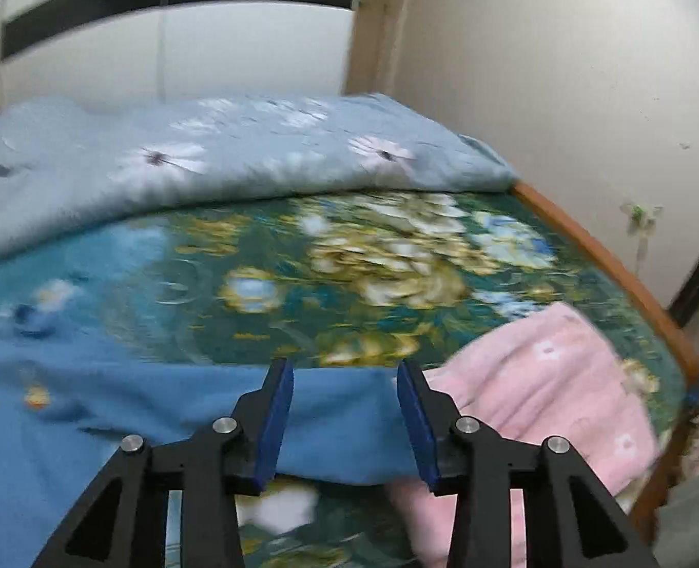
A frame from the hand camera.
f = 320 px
The spot at (386, 33) is at a depth of 2.633 meters.
From the viewpoint of this photo, the spot at (418, 394) is 0.094 meters away.
The spot at (531, 480) appears at a camera distance of 0.062 meters.
